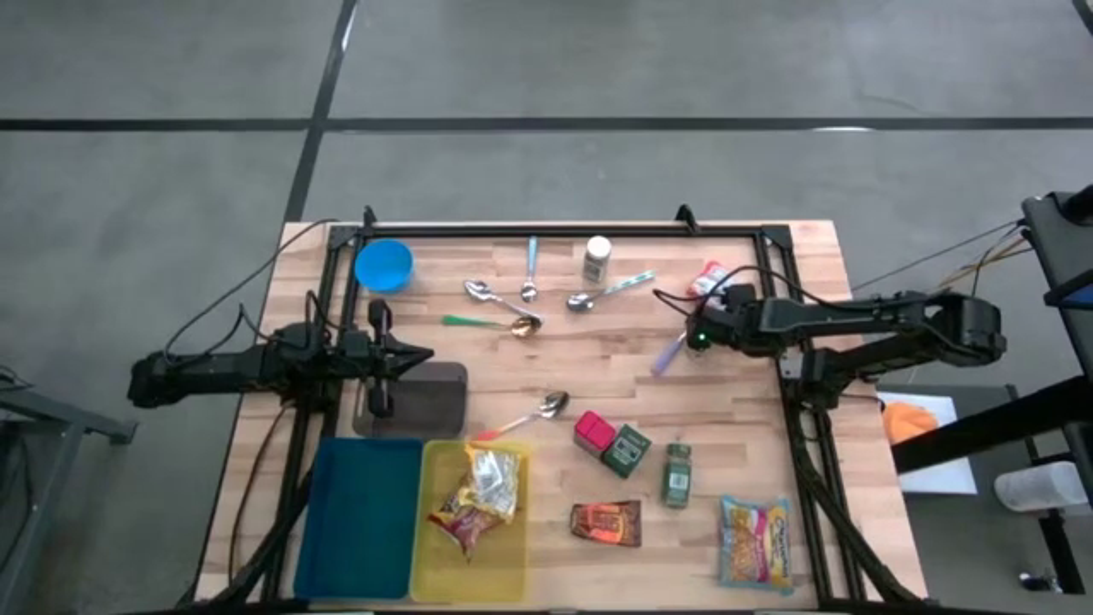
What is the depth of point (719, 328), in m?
0.875
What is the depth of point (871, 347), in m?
0.821
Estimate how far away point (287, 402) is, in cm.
92.6
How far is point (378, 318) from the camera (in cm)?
87.9
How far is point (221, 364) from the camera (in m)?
0.863
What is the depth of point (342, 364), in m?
0.850
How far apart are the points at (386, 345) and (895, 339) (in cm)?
76.4
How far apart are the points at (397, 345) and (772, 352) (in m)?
0.601
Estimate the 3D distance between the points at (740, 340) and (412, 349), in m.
0.519
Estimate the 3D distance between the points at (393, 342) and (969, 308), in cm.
80.7
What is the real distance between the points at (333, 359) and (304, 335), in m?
0.077
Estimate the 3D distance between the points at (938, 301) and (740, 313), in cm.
26.0
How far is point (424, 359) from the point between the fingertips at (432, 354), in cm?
1.6
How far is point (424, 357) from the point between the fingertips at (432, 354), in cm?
1.6
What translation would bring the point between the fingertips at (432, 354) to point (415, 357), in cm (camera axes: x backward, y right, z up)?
1.3, -2.5, -0.4
